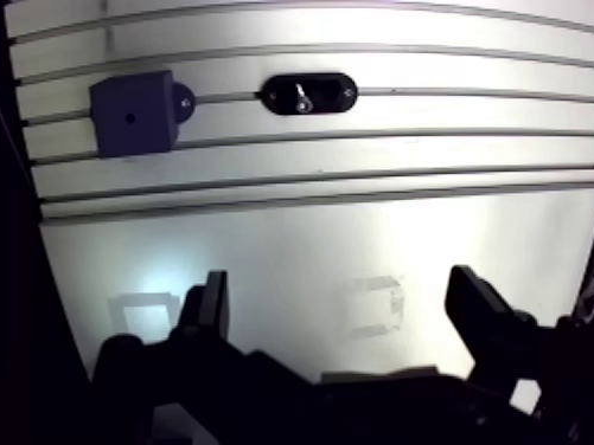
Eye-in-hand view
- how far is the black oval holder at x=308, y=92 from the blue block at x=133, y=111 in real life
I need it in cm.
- Roughly 18.3 cm in a straight line.
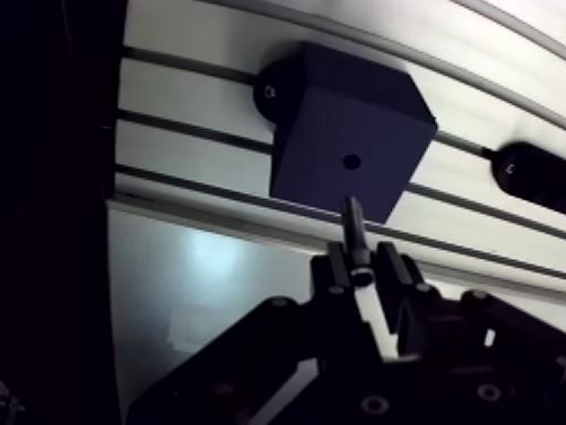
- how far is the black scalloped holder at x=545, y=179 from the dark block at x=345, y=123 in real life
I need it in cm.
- Roughly 18.5 cm in a straight line.
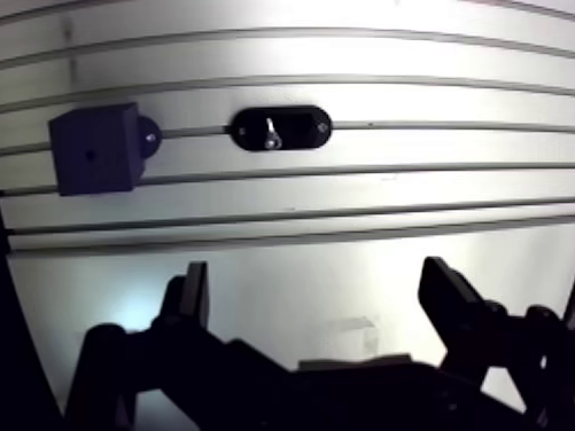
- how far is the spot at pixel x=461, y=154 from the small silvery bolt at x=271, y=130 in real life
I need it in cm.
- Roughly 23.3 cm in a straight line.
